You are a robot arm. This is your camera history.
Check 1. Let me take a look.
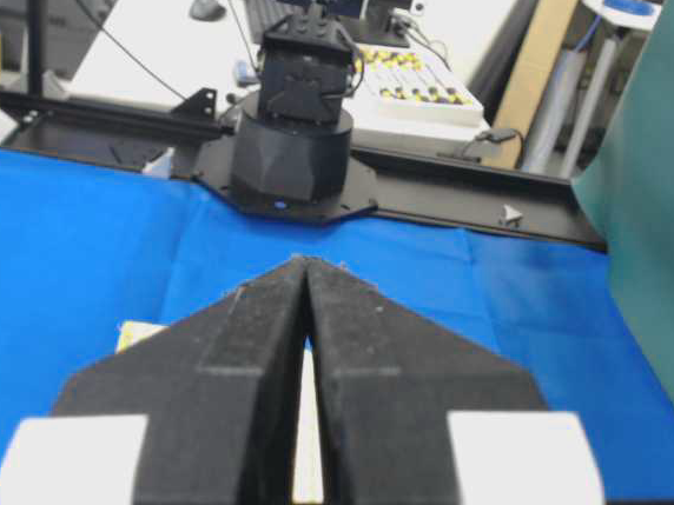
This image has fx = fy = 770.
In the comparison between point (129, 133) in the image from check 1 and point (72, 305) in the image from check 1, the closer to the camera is point (72, 305) in the image from check 1.
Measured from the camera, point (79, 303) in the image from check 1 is 60.8 centimetres away.
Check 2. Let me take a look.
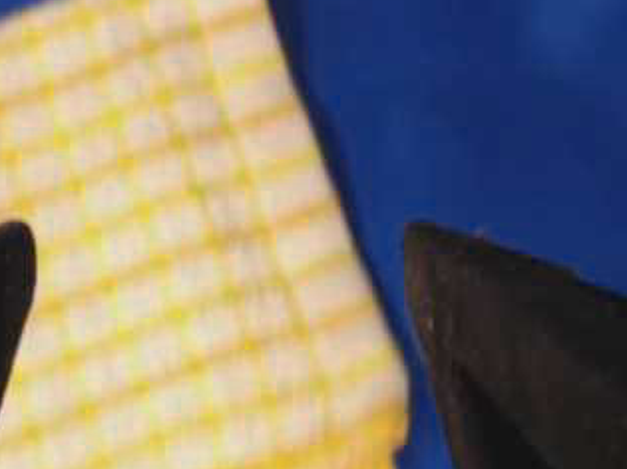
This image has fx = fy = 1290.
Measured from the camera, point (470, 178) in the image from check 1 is 95.1 centimetres away.
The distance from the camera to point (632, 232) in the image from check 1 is 74.9 centimetres.
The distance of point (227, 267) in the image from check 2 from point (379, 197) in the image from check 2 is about 4.2 centimetres.
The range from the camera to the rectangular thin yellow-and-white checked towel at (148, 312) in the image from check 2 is 30.2 centimetres.
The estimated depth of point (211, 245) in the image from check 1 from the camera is 71.9 centimetres.
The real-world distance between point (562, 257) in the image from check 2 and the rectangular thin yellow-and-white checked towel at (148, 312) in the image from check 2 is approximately 10.1 centimetres.
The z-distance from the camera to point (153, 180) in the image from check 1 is 80.2 centimetres.
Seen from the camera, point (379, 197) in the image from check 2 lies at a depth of 32.0 centimetres.
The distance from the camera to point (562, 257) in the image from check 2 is 31.9 centimetres.
